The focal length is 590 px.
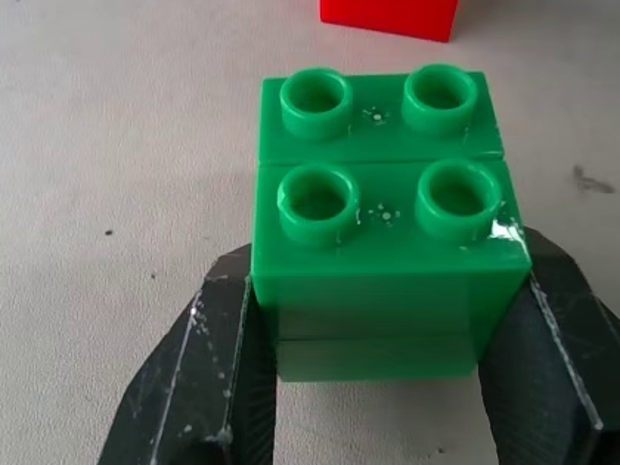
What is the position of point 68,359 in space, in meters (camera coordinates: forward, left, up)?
(0.105, 0.043, -0.023)

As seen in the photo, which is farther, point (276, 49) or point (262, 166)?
point (276, 49)

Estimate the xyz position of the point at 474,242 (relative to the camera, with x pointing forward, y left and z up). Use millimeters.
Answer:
(73, -21, -1)

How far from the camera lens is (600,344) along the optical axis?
0.209 ft

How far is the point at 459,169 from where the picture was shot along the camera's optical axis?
75 millimetres

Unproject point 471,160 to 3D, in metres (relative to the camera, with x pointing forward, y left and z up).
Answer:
(0.080, -0.022, 0.010)

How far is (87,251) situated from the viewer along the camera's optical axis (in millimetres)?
115

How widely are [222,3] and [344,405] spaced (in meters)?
0.10

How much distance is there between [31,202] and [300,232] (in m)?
0.07

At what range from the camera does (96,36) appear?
14.1 centimetres

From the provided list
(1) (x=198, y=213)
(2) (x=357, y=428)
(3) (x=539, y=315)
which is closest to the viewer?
(3) (x=539, y=315)

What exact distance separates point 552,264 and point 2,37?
0.450 ft

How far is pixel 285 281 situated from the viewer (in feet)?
0.24

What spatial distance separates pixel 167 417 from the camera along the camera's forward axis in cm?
6.2

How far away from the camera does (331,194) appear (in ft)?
0.26

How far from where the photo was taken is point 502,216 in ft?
0.25

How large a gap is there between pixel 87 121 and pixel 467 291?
9.5cm

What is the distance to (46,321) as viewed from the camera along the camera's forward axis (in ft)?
0.35

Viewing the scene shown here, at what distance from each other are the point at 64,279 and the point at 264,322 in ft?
0.16

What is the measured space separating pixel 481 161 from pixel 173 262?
62mm

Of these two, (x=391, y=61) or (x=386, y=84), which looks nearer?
(x=386, y=84)

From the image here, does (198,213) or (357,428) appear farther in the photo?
(198,213)

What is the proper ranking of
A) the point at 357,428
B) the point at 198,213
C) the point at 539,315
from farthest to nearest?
the point at 198,213, the point at 357,428, the point at 539,315
